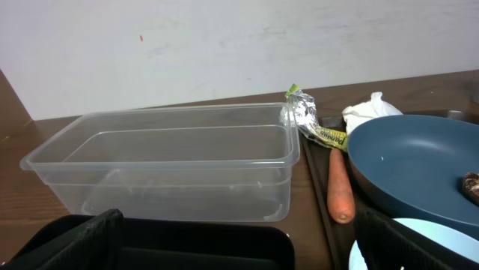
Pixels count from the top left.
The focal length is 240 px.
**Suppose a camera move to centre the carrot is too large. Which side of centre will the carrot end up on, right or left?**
Left

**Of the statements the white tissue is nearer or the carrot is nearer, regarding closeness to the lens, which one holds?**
The carrot is nearer

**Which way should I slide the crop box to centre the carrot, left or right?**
Right

